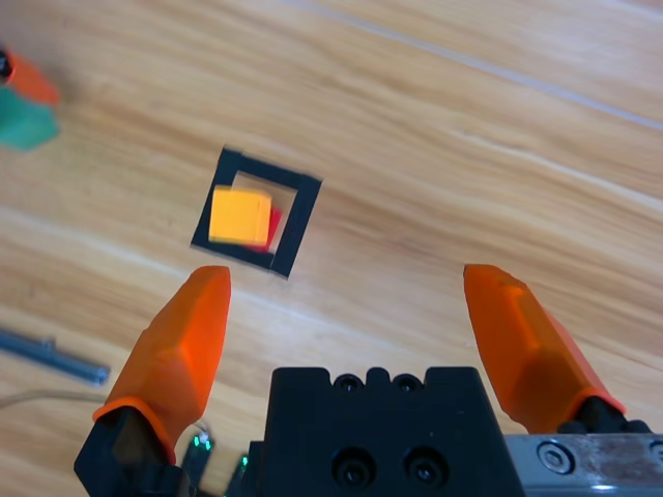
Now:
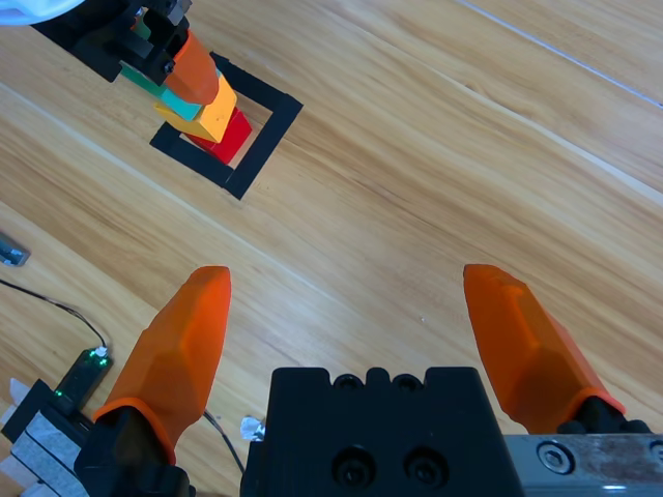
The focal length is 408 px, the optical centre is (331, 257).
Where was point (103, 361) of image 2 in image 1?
[207, 445]
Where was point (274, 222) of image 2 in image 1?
[322, 292]
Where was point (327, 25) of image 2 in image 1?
[325, 100]
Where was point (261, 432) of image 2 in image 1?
hidden
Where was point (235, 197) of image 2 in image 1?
[283, 277]
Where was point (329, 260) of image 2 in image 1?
[379, 314]
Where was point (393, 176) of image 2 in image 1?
[416, 228]
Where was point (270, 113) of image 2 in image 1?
[294, 194]
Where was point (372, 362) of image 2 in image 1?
hidden
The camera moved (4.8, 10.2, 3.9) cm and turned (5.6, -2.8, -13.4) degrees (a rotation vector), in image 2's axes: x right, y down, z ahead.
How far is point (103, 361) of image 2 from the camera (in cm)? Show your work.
Match in image 1: (207, 445)
Lens distortion: small
With the camera's turn undone = (207, 445) rotated by (-5.6, 2.8, 13.4) degrees = (177, 458)
Disparity in y = 458 − 361 = 97 px
Pixels from centre = 458 − 257 = 201 px
Depth = (focal length × move down − pixels from centre × move ahead) ÷ disparity = (408 × 10.2 − 201 × 3.9) ÷ 97 = (4161.6 − 783.9) ÷ 97 = 3377.7 ÷ 97 = 34.8 cm
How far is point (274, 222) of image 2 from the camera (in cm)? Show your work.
Match in image 1: (322, 292)
Lens distortion: small
With the camera's turn undone = (322, 292) rotated by (-5.6, 2.8, 13.4) degrees = (329, 332)
Disparity in y = 332 − 222 = 110 px
Pixels from centre = 332 − 257 = 75 px
Depth = (focal length × move down − pixels from centre × move ahead) ÷ disparity = (408 × 10.2 − 75 × 3.9) ÷ 110 = (4161.6 − 292.5) ÷ 110 = 3869.1 ÷ 110 = 35.2 cm
